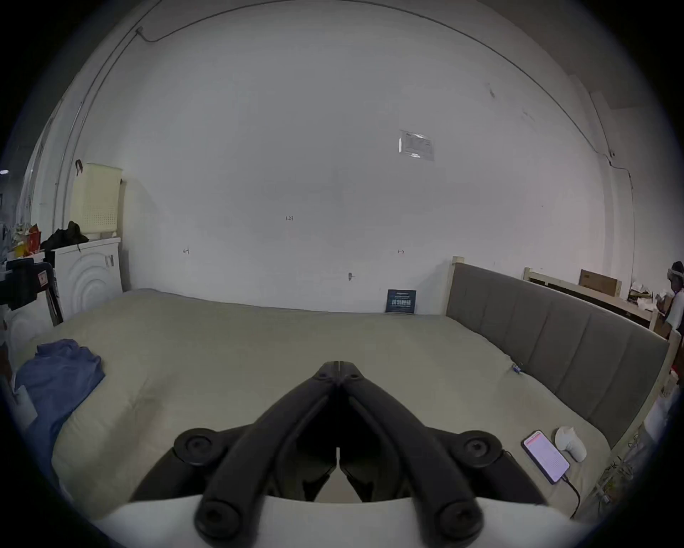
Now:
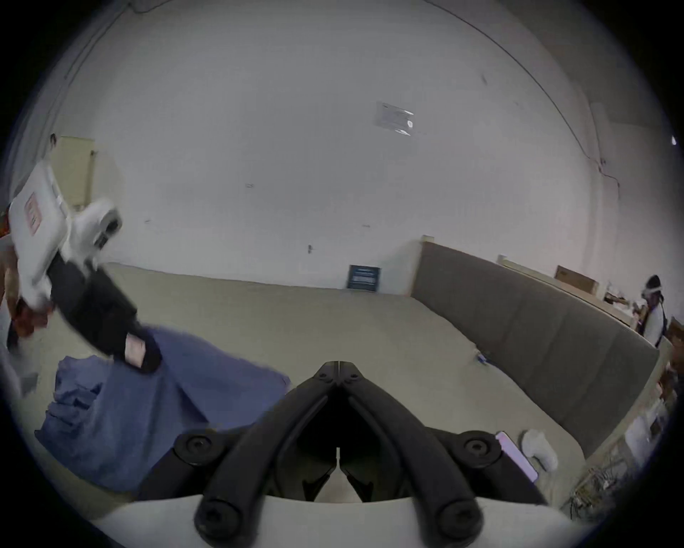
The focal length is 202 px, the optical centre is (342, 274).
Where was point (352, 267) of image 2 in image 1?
[390, 291]
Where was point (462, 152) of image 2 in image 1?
[481, 171]
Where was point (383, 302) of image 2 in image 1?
[420, 322]
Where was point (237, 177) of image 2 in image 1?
[276, 210]
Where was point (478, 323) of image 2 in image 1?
[510, 336]
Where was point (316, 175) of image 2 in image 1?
[351, 206]
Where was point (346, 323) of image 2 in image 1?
[391, 345]
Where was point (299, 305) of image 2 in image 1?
[346, 330]
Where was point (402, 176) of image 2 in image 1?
[429, 202]
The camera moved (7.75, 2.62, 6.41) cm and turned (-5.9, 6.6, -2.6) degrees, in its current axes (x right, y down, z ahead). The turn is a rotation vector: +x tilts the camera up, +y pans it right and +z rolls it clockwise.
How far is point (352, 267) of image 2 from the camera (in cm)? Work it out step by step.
Match in image 1: (390, 291)
Lens distortion: small
Without the rotation = (390, 291) rotated by (5.9, -6.6, 2.6) degrees = (365, 272)
Disparity in x = 365 - 352 = 13 px
Pixels from centre = 365 - 342 = 23 px
Depth = (focal length · move right - pixels from centre · move ahead) / disparity = (202 · 7.75 - 23 · 6.41) / 13 = (1565.5 - 147.43) / 13 = 1418.07 / 13 = 109.1 cm
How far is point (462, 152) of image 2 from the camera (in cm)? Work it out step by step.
Match in image 1: (481, 171)
Lens distortion: too large to triangulate
Depth ≈ 98.6 cm
